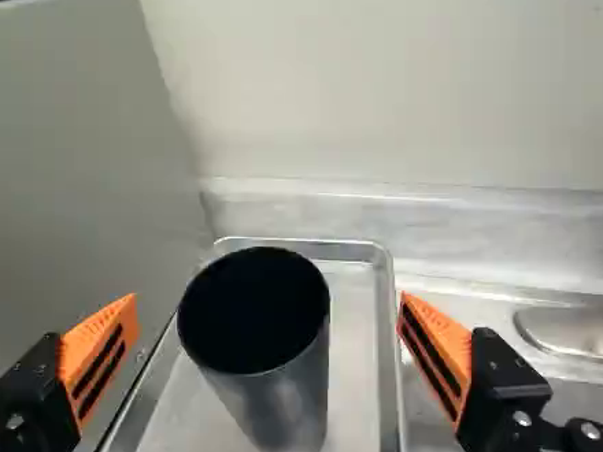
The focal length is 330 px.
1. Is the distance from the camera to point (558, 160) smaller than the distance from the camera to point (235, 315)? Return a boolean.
false
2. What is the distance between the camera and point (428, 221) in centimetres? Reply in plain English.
It's 39.5 centimetres away.
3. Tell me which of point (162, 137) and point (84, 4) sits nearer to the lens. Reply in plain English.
Point (84, 4) is in front.
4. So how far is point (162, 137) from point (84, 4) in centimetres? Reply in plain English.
Close to 11.8 centimetres.
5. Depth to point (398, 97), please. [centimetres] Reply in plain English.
34.2 centimetres from the camera.
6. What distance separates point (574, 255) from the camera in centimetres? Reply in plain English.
The camera is 38.5 centimetres from point (574, 255).
